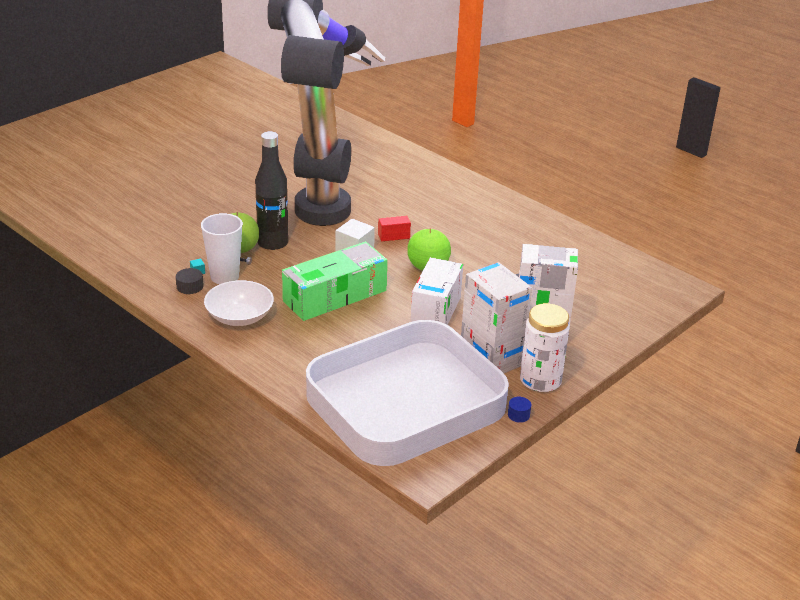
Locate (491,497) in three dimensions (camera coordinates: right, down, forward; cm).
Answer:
(23.4, 50.5, 304.5)

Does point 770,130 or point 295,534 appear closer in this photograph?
point 295,534

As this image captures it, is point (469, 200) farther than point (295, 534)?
No

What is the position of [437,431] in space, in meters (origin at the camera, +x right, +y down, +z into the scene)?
(0.058, 0.202, 1.833)

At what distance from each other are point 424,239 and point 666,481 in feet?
4.131

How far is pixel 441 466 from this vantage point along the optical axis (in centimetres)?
181.9

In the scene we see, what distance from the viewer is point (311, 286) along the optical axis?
208.1cm

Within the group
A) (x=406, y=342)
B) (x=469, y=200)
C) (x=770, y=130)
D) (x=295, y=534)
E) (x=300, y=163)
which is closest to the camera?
(x=406, y=342)

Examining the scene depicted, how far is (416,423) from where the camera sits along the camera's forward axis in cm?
189.3

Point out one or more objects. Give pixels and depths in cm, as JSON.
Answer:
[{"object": "block", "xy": [394, 228], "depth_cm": 232.6}, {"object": "cup", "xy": [222, 246], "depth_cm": 213.9}]

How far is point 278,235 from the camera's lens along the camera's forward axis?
2.284 metres

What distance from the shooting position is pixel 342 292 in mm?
2133

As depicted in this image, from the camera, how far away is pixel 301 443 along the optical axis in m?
3.187

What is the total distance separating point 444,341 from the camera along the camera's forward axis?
2050mm

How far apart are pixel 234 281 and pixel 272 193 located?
0.195 meters

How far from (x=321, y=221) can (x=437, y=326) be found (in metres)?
0.441

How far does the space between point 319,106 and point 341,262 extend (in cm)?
30.1

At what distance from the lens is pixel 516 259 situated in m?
2.302
